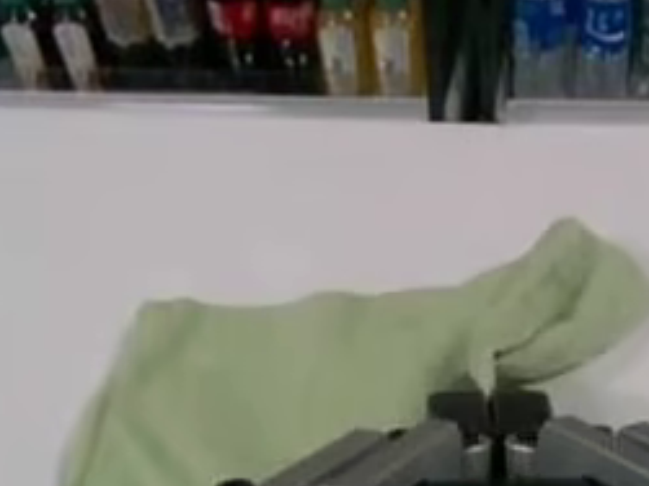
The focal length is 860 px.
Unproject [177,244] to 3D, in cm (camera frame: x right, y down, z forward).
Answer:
(-4.6, 0.0, 29.0)

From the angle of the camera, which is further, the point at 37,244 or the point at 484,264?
the point at 37,244

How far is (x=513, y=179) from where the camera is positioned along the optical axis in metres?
0.29

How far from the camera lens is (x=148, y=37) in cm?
117.9

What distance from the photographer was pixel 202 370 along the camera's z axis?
24.8 centimetres

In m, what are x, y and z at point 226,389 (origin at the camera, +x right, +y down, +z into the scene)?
(-0.026, 0.040, 0.243)

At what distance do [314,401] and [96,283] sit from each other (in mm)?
87

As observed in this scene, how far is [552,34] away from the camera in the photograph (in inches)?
39.60

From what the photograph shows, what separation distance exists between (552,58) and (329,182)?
80.0cm

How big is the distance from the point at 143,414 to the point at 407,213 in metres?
0.10

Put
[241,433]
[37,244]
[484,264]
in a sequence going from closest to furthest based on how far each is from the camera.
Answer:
[241,433] → [484,264] → [37,244]

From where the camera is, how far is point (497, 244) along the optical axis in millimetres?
268

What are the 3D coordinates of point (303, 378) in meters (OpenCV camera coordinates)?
(-0.005, 0.037, 0.240)

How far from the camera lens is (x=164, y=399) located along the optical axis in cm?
24.2

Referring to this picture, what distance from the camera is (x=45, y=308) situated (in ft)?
0.91

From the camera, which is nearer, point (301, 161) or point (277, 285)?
point (277, 285)

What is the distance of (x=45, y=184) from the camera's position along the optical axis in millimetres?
328

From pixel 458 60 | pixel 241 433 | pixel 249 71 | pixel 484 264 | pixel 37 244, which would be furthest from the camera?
pixel 249 71

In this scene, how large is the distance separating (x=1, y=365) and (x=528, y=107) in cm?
87.7

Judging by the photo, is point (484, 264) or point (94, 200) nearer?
point (484, 264)

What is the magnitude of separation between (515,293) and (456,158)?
7.7 cm

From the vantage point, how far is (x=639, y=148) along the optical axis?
0.29 meters
